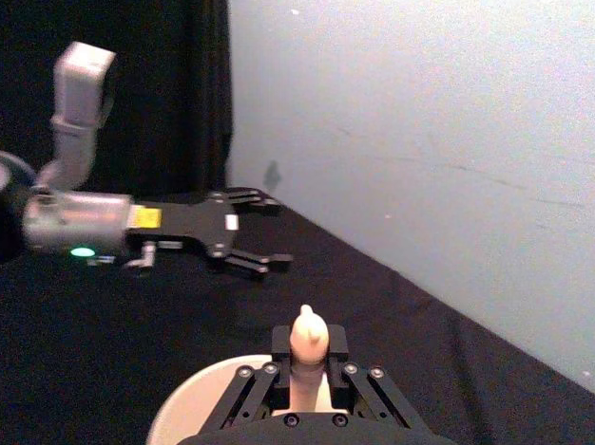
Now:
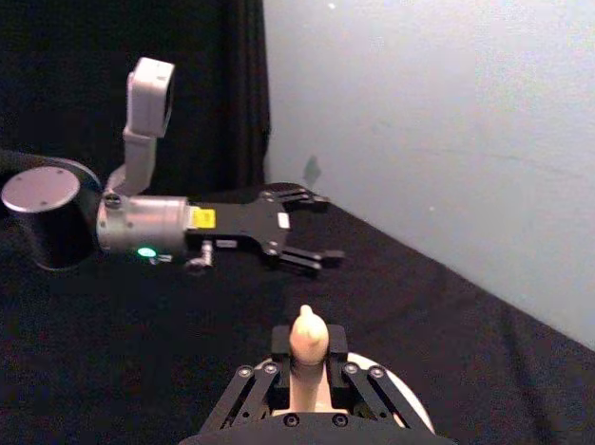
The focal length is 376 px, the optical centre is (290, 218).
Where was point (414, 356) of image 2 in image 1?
[363, 362]
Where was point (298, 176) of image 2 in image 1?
[260, 181]
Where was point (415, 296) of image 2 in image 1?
[368, 302]
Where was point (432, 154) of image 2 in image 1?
[388, 162]
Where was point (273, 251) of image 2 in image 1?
[219, 254]
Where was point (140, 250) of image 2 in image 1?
[75, 250]
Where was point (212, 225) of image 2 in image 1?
[156, 225]
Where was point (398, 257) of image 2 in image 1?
[353, 264]
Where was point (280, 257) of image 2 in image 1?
[226, 260]
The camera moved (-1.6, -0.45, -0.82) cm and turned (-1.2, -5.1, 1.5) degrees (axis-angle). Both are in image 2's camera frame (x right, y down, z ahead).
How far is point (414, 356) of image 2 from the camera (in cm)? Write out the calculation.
Same point in image 1: (363, 362)
Lens distortion: small
Corrected for the turn = (363, 362) rotated by (1.2, 5.1, -1.5) degrees = (401, 354)
Disparity in x = 401 − 414 = -13 px
Pixels from centre = 401 − 290 = 111 px
Depth = (focal length × move right − pixels from centre × move ahead) / disparity = (376 × (-1.6) − 111 × (-0.82)) / (-13) = (-601.6 − (-91.02)) / (-13) = -510.58 / (-13) = 39.3 cm
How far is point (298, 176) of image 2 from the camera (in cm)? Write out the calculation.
Same point in image 1: (260, 181)
Lens distortion: small
Corrected for the turn = (260, 181) rotated by (1.2, 5.1, -1.5) degrees = (292, 174)
Disparity in x = 292 − 298 = -6 px, too small to triangulate
Estimated depth ≈ 89.1 cm
